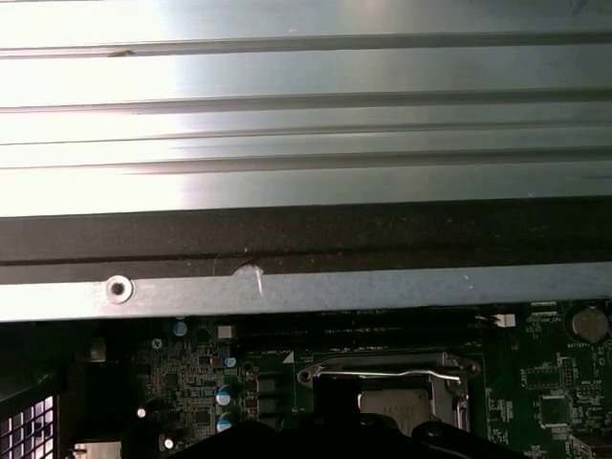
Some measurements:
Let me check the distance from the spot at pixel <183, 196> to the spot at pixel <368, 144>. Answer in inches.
That's roughly 4.9 inches.

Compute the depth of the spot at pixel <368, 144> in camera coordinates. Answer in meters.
Roughly 0.247 meters.

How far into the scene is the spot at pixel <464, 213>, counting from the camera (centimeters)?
It's about 6.6 centimeters away.

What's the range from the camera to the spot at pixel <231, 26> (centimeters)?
Around 24.6 centimeters.

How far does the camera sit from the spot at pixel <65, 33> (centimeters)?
Close to 24.2 centimeters.

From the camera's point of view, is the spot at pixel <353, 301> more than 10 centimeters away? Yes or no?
no

